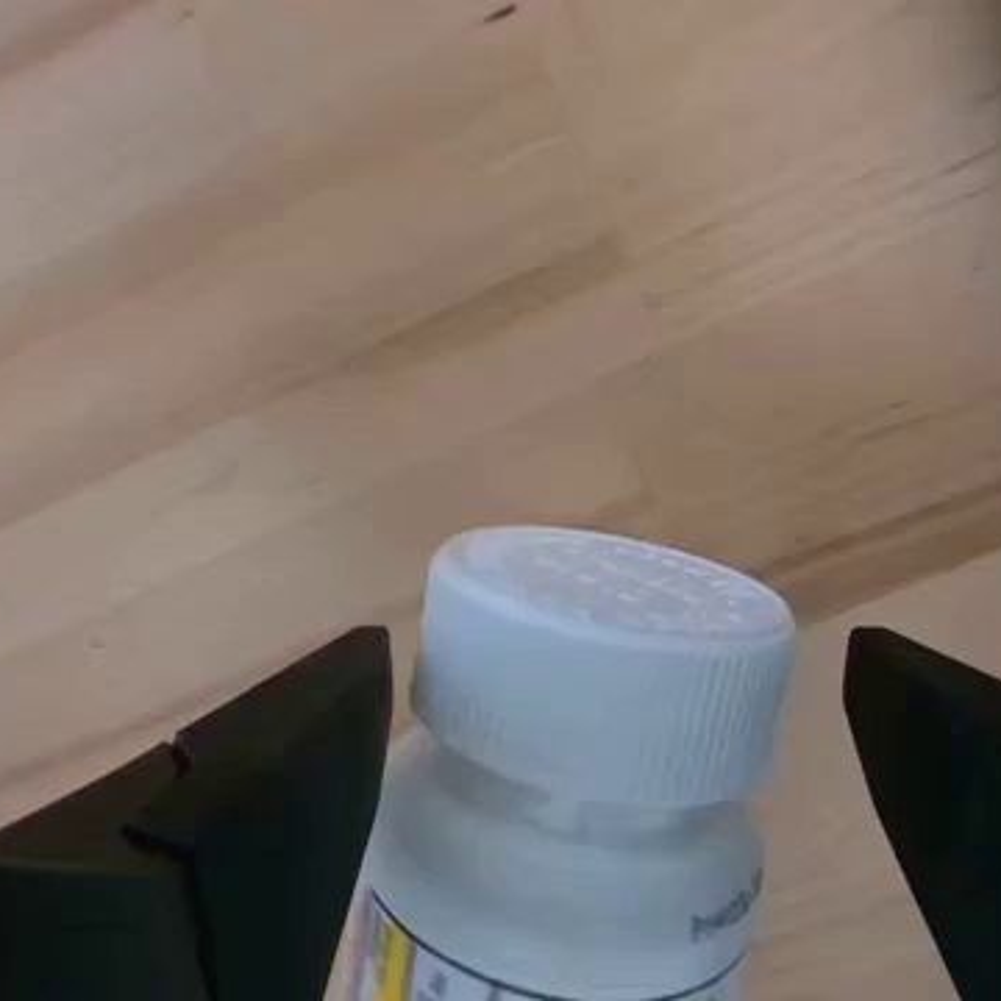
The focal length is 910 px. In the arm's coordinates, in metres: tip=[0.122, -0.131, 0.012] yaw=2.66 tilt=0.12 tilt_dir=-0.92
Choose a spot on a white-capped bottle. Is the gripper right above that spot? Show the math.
White-capped bottle: pixel (593, 707)
Going straight down, the gripper lands at: (630, 662)
Gap right in the picture ≈ -0.003 m
Gap up in the picture ≈ 0.003 m
Picture right, in the arm's axes = (cos(yaw), sin(yaw)) = (cos(2.66), sin(2.66)) = (-0.886, 0.463)
Picture up, in the arm's axes = (-sin(yaw), cos(yaw)) = (-0.463, -0.886)
Move = gap right × picture right + gap up × picture up = -0.003 × (-0.886, 0.463) + 0.003 × (-0.463, -0.886) = (0.001, -0.004) m
New position = tip + move = (0.122, -0.131) + (0.001, -0.004) = (0.123, -0.135) m
Length of the move = √(0.001² + (-0.004)²) = 0.004 m
Lined up (within 0.02 m)? 0.004 < 0.02, so yes
